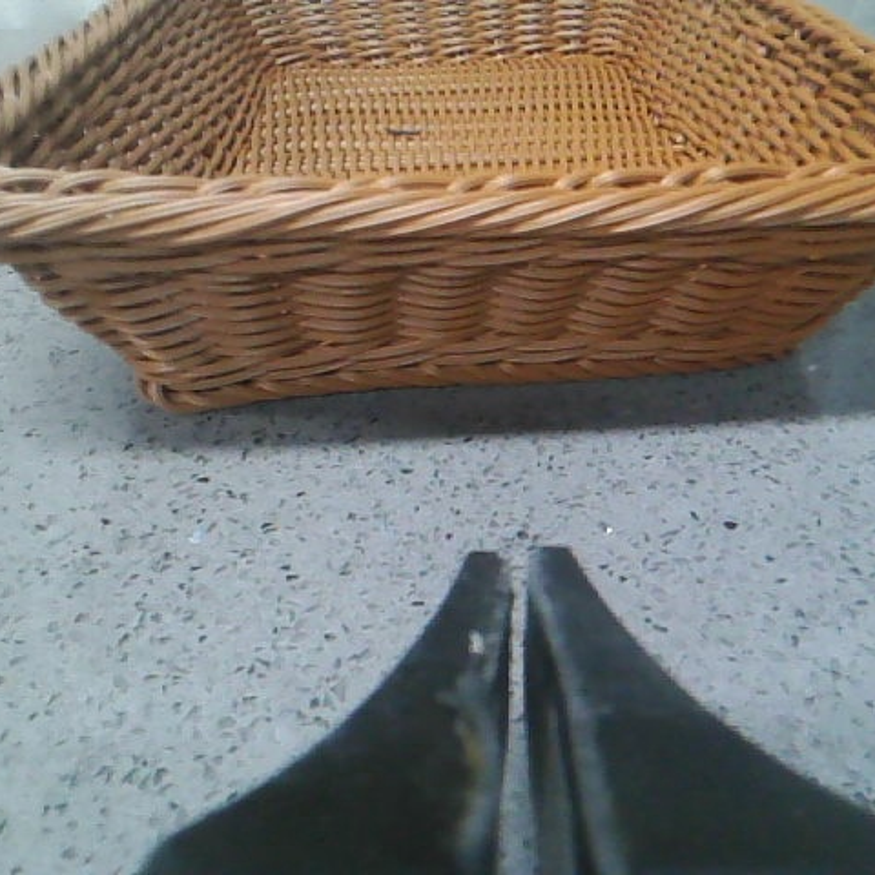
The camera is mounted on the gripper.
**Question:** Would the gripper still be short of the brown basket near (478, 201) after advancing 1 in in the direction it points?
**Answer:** Yes

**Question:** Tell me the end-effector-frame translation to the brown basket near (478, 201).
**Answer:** Left by 0.2 in, up by 1.9 in, forward by 3.0 in

